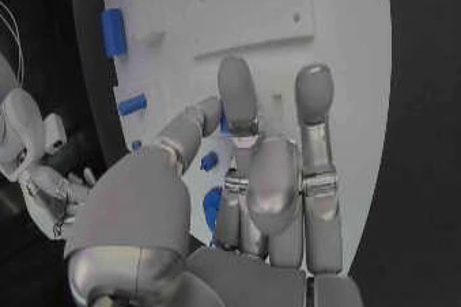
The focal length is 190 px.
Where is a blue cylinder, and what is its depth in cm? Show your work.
Location: (113, 30)
Edge pixels: (110, 10), (116, 56)
Span in pixels = √((116 - 110)² + (56 - 10)²) = 46 px
Physical span ≈ 5.6 cm
Distance from the camera = focal length · physical span / span in pixels = 190 · 5.6 / 46 = 23.1 cm
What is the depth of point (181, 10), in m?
0.162
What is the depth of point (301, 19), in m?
0.099
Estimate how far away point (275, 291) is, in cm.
6.3
